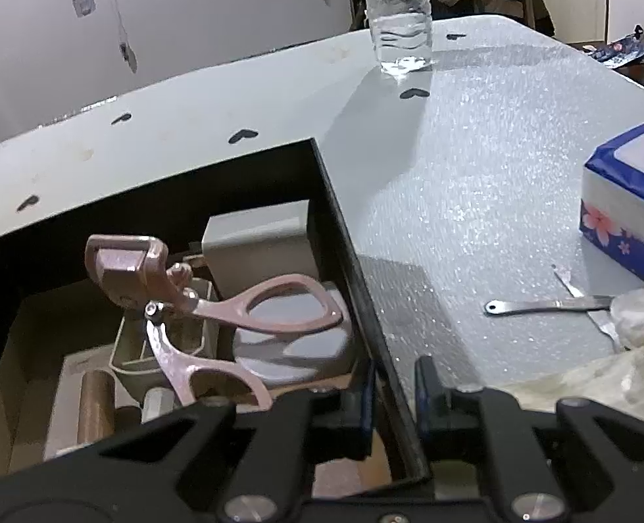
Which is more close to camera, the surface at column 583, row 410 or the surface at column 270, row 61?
surface at column 583, row 410
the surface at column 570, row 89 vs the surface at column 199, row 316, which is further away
surface at column 570, row 89
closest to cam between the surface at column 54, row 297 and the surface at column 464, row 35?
surface at column 54, row 297
